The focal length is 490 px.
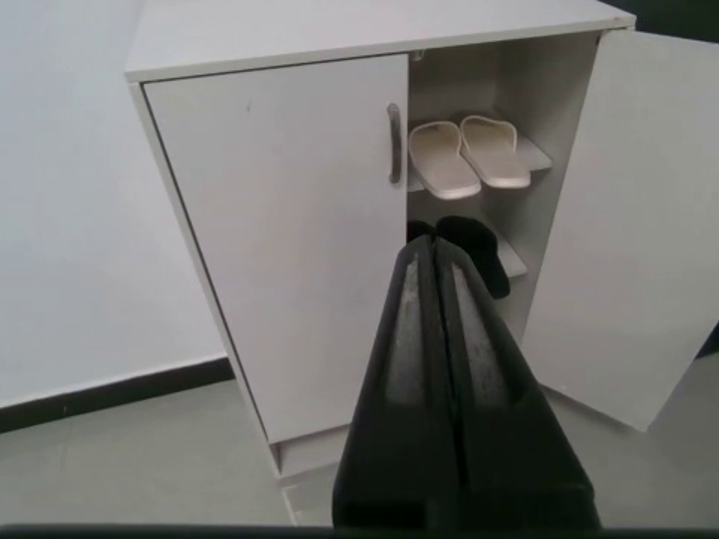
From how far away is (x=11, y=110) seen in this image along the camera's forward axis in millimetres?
655

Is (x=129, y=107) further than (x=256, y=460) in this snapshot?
No

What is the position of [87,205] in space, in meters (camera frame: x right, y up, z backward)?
(-0.398, 0.093, -0.754)

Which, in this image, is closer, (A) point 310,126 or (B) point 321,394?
(A) point 310,126

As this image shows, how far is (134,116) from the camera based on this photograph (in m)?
0.683

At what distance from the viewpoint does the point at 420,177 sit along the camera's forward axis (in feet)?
2.041

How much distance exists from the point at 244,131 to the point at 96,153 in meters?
0.366

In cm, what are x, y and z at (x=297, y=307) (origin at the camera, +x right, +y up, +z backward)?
(-7.6, -4.7, -61.5)

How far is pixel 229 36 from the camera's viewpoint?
0.443 m

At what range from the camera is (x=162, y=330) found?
94.1 centimetres

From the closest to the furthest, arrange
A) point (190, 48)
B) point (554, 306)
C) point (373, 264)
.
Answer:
1. point (190, 48)
2. point (373, 264)
3. point (554, 306)

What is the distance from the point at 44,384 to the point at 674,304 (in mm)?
1065

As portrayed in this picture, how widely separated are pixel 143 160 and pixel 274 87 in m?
0.372

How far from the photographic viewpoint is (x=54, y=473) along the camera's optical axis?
93.7 cm

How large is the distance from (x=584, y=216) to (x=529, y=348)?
274 mm

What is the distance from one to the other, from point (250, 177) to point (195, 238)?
0.087 m

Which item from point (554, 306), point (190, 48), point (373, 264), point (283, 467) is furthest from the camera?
point (283, 467)

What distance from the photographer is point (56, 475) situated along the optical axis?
0.934m

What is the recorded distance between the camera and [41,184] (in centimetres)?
72.1

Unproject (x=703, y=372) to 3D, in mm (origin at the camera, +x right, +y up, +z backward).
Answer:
(754, -225, -1032)

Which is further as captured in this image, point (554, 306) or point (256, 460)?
point (256, 460)

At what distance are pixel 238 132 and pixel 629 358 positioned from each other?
0.628 m

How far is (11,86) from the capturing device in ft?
2.095
